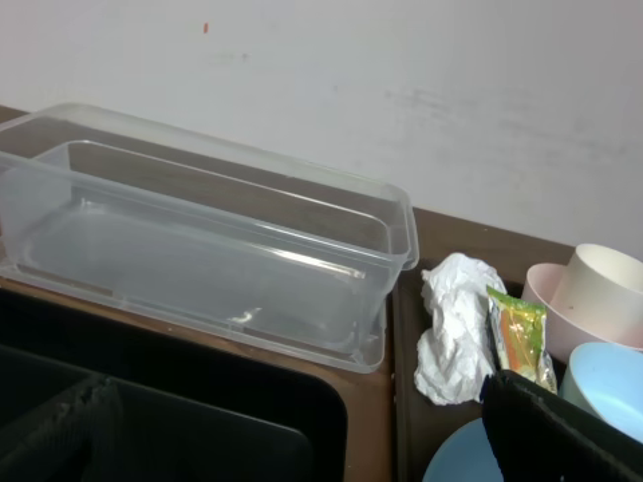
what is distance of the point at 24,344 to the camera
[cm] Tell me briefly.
That's 27.2 cm.

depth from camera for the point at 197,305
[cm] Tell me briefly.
Maybe 33.2 cm.

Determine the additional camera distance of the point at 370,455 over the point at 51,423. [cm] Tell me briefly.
About 20.9 cm.

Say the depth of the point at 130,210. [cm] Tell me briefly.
About 29.6 cm.

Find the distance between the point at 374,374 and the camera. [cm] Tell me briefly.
Roughly 33.6 cm.

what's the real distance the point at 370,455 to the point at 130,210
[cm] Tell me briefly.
Looks like 22.8 cm.

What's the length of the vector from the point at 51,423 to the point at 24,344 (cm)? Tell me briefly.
About 25.8 cm.

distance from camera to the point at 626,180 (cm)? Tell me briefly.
It's roughly 60.0 cm from the lens.

